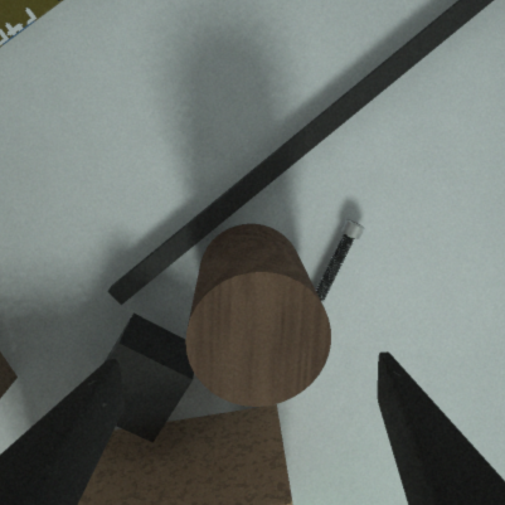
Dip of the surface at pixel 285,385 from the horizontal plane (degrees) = 0
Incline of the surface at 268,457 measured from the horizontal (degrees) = 90
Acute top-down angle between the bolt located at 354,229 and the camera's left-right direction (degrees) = 66
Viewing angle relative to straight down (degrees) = 15
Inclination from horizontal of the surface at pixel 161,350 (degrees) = 90
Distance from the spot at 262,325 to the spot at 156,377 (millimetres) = 69
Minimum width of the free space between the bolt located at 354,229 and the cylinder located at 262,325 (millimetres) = 7
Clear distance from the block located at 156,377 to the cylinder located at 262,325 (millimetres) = 19
